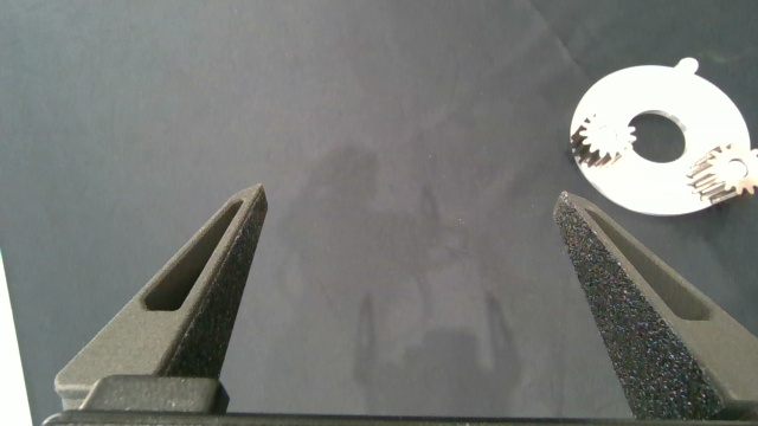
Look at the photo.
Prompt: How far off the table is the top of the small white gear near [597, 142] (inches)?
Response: about 1.3 in

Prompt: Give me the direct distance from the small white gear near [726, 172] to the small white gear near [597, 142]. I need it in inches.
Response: about 3.7 in

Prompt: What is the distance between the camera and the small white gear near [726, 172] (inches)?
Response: about 11.4 in

